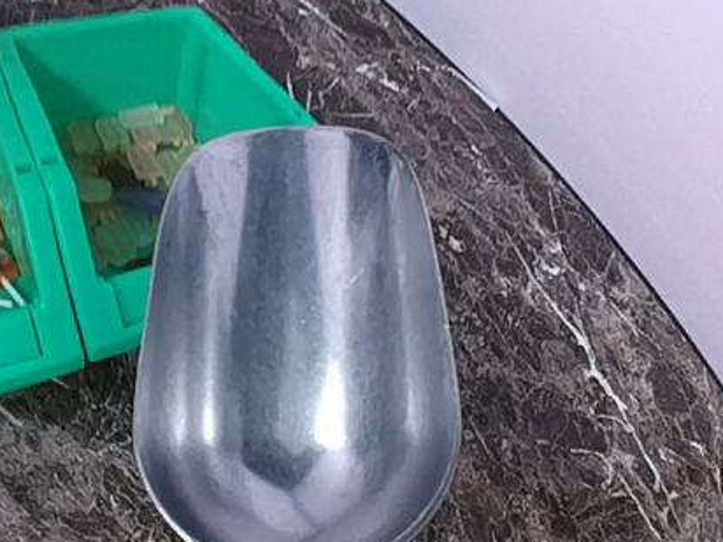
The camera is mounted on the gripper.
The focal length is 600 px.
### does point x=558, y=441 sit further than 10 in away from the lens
Yes.

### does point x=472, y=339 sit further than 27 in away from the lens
No.

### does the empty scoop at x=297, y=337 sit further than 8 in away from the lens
No.

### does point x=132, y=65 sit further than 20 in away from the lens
No.

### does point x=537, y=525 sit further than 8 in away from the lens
Yes.

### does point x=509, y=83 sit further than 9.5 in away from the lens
Yes.

